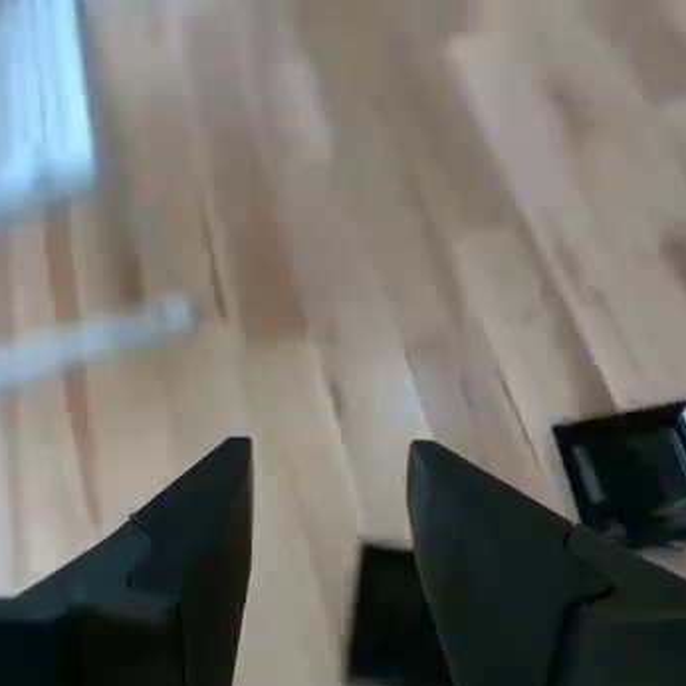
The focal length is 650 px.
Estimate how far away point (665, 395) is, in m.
0.308
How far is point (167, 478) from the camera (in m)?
0.347
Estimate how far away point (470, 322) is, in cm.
34.4
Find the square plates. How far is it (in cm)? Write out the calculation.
Position in the image: (649, 472)
Edge pixels: (635, 411), (661, 545)
Apparent span = √((661 - 635)² + (545 - 411)²) = 136 px
Physical span ≈ 6.0 cm
Depth = focal length × physical span / apparent span = 650 × 6.0 / 136 = 28.7 cm
